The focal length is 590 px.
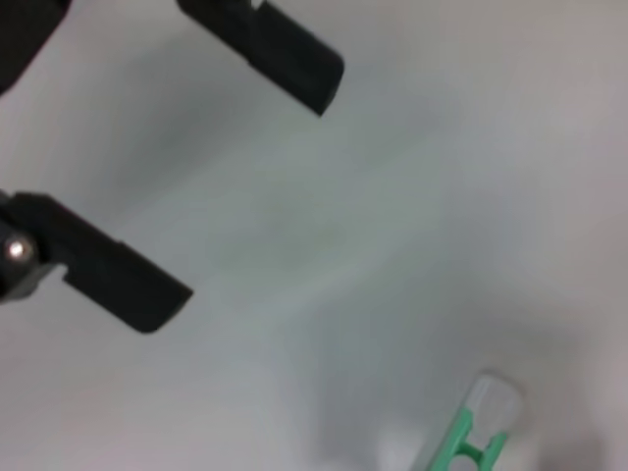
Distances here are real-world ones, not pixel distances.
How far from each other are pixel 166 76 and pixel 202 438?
0.128 m

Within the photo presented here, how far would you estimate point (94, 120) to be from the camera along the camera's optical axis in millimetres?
219

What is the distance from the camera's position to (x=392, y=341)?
195mm

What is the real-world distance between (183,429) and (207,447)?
1.1 centimetres

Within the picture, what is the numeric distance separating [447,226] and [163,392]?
4.42 inches

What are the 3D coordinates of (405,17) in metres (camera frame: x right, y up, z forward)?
(0.029, 0.075, 0.203)

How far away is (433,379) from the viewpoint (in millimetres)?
192

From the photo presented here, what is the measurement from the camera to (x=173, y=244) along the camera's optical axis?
210 millimetres

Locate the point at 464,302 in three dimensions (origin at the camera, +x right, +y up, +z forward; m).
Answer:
(0.046, -0.021, 0.192)

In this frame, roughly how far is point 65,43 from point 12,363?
0.119 m

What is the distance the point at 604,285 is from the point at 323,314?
0.089 metres

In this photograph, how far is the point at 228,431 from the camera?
201 mm

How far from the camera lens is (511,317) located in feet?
0.622

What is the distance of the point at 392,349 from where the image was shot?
0.639 ft

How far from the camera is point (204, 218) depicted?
0.209 m

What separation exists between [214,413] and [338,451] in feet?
0.143

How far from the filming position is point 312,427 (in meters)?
0.197

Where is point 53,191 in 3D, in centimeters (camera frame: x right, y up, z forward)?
(-9.8, 1.7, 21.9)
